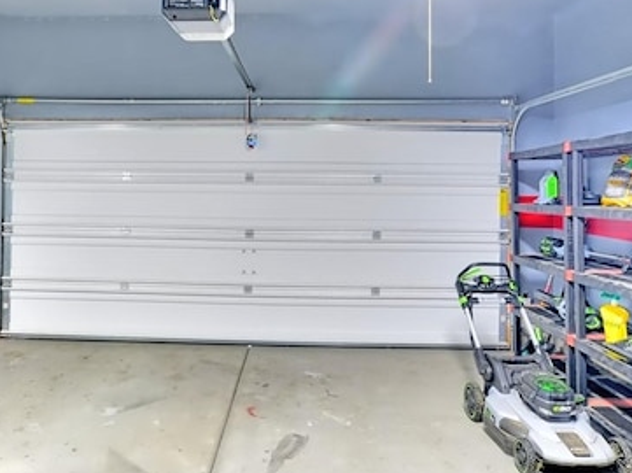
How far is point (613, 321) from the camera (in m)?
2.91
